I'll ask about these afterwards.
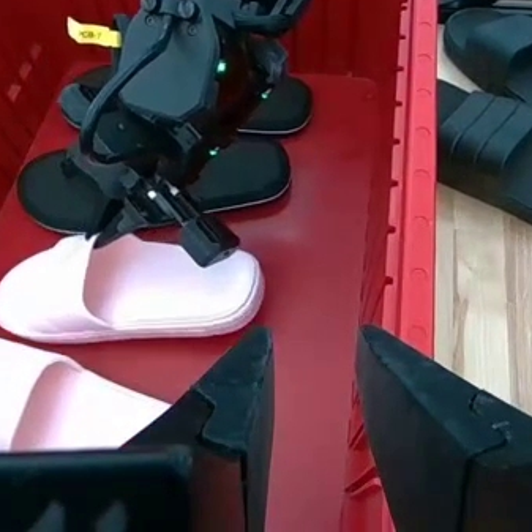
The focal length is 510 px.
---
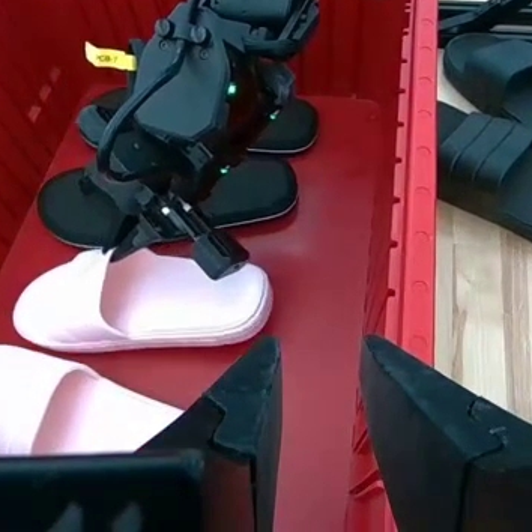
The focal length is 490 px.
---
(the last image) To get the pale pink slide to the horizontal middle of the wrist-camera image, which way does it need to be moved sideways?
right
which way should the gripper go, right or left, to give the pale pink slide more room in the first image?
right
